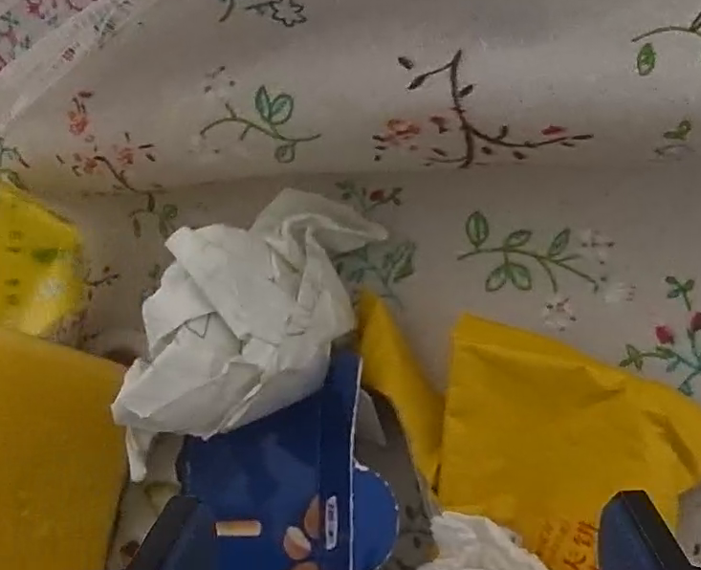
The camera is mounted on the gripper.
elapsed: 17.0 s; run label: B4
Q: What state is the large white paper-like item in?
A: Crumpled into a ball
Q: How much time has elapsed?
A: The elapsed time is 17.0 s.
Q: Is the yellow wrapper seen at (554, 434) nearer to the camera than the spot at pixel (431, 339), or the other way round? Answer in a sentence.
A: The yellow wrapper seen at (554, 434) is closest.
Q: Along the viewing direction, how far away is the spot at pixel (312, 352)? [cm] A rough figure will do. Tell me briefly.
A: Around 14 centimeters.
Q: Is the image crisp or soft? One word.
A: Soft
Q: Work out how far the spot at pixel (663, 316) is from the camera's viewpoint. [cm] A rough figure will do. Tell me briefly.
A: Maybe 14 centimeters.
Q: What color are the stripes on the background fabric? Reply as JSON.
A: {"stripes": false, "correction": "The background fabric has a floral pattern, not stripes."}
